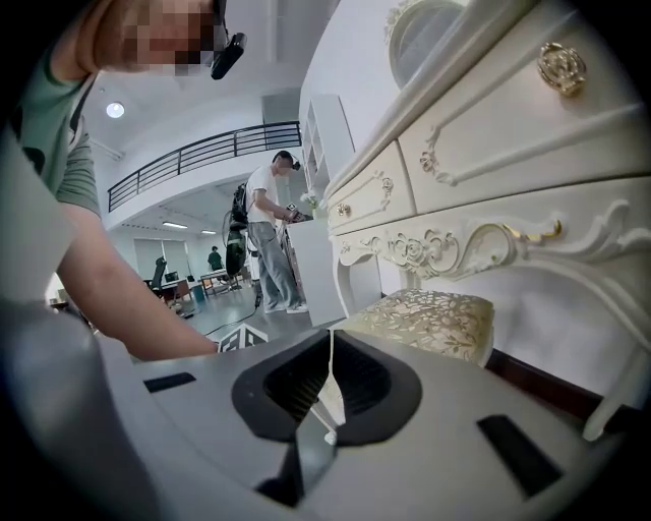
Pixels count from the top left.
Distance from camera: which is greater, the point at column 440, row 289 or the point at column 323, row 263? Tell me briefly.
Probably the point at column 323, row 263.
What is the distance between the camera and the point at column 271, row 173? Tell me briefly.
122.5cm.
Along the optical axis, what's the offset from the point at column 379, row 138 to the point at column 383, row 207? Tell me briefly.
Roughly 5.7cm farther from the camera.
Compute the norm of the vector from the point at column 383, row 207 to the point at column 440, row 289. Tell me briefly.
Just about 59.4cm.
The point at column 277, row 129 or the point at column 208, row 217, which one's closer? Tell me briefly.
The point at column 277, row 129 is closer to the camera.
